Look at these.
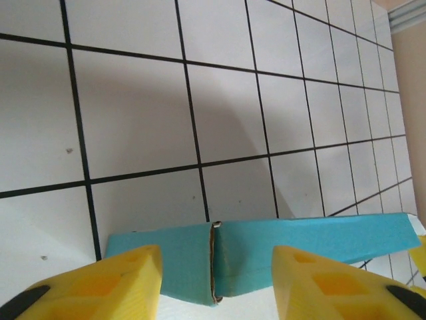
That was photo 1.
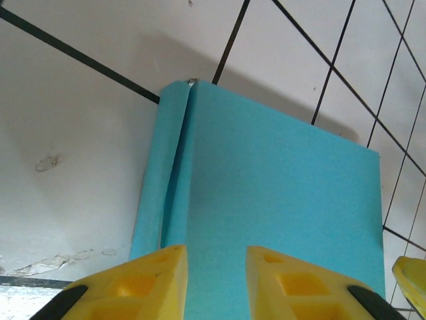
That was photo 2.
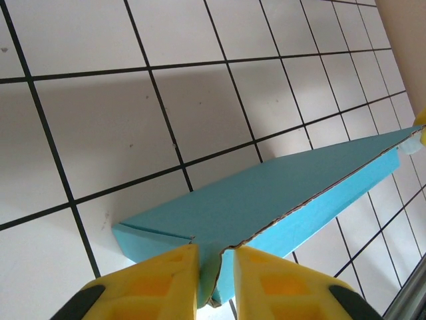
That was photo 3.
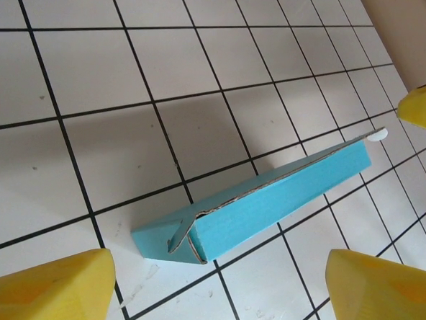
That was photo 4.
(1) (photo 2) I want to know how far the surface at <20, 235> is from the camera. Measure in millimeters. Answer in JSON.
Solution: {"answer_mm": 111}
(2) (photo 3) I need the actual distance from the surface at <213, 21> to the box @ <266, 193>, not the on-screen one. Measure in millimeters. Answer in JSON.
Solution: {"answer_mm": 250}
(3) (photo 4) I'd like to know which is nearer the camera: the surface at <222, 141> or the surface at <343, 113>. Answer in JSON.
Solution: {"answer": "surface at <222, 141>"}
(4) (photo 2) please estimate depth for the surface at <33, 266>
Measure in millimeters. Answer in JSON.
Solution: {"answer_mm": 115}
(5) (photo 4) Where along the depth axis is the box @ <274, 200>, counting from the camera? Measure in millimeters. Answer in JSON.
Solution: {"answer_mm": 198}
